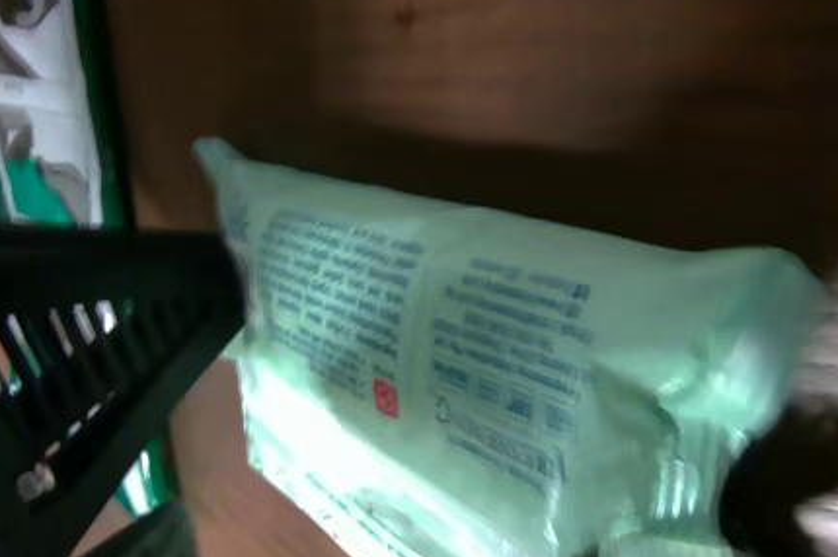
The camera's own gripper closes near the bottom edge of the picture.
**Is 0.5 in more than the distance from the fingertips to the package seen at 515,372? True or false?**
false

